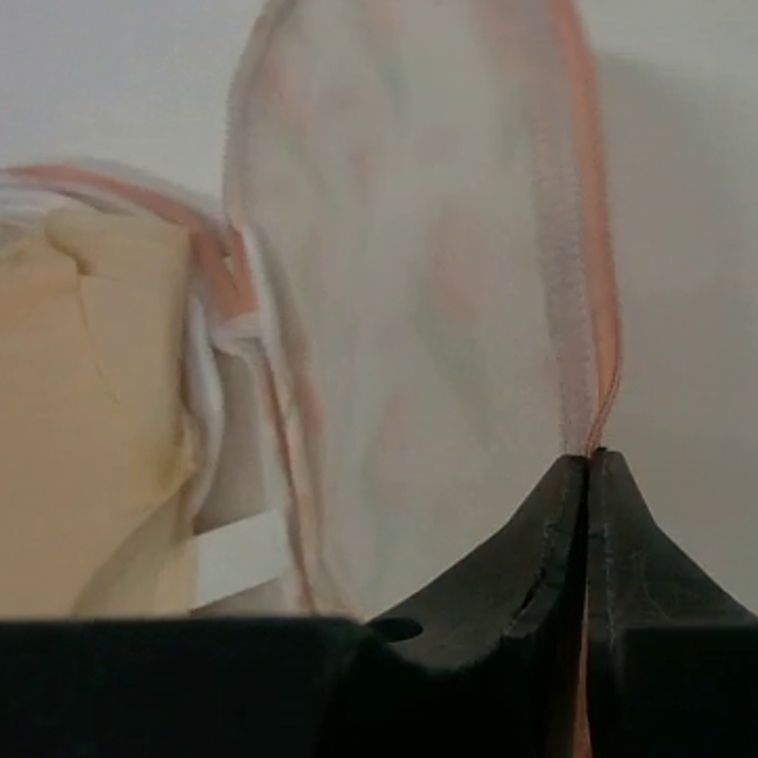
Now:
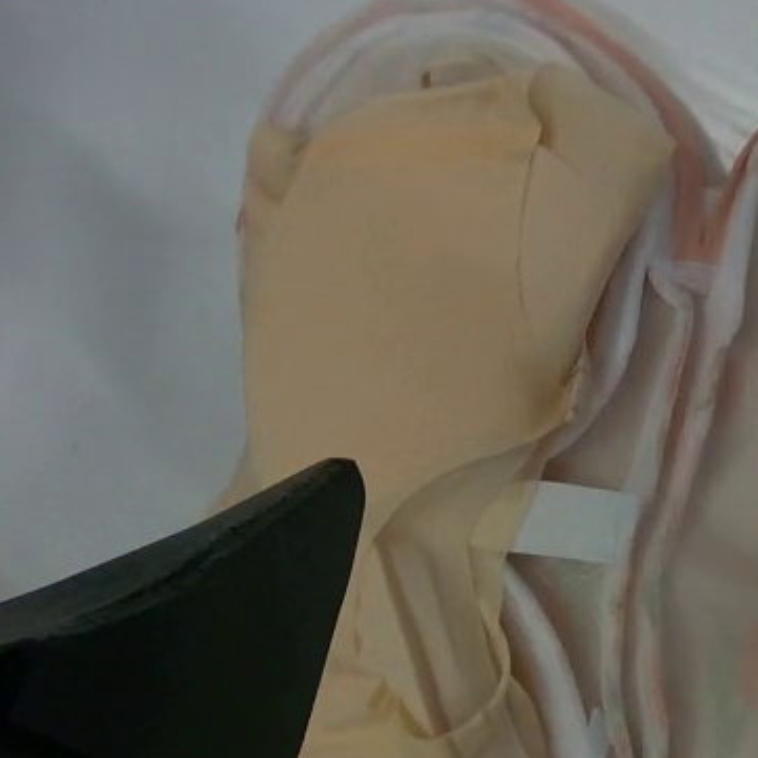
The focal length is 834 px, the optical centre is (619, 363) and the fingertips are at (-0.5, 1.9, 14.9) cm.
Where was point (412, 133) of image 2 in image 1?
out of view
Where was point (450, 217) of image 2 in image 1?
[24, 359]
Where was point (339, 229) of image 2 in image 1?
out of view
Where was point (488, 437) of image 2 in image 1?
[130, 513]
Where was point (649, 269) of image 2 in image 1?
[210, 337]
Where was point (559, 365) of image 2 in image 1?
[166, 432]
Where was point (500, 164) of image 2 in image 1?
[52, 303]
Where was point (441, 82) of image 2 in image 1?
out of view
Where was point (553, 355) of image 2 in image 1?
[158, 426]
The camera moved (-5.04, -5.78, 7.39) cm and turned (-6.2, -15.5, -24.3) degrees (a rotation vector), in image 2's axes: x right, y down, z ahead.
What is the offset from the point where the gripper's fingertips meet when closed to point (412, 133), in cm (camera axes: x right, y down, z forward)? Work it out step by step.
In image 1: out of view, so can't triangulate
Estimated depth ≈ 25.9 cm
Right of the camera = (x − centre x) × depth / focal length = (412 − 619) × 25.9 / 834 = -6.4 cm
Down from the camera = (y − centre y) × depth / focal length = (133 − 363) × 25.9 / 834 = -7.1 cm
From the fingertips = (right, down, depth) − fingertips = (-6.4, -7.1, 25.9) − (-0.5, 1.9, 14.9) = (-5.9, -9.0, 11.0) cm
Would the fingertips close on that exact spot? no
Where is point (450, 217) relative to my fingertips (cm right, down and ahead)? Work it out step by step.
In image 1: (24, 359)
Lens distortion: small
Without the rotation = (24, 359) rotated by (6.2, 15.5, 24.3) degrees = (366, 103)
Shift in y = 103 − 217 = -114 px
Pixels from centre = 103 − 363 = -260 px
Depth = (focal length × move down − pixels from centre × move ahead) / shift = (834 × (-5.78) − (-260) × 7.39) / (-114) = (-4820.52 − (-1921.4)) / (-114) = -2899.12 / (-114) = 25.4 cm
Right of the camera = (x − centre x) × depth / focal length = (450 − 619) × 25.4 / 834 = -5.1 cm
Down from the camera = (y − centre y) × depth / focal length = (217 − 363) × 25.4 / 834 = -4.4 cm
From the fingertips = (right, down, depth) − fingertips = (-5.1, -4.4, 25.4) − (-0.5, 1.9, 14.9) = (-4.6, -6.3, 10.5) cm
Would the fingertips close on that exact spot? no
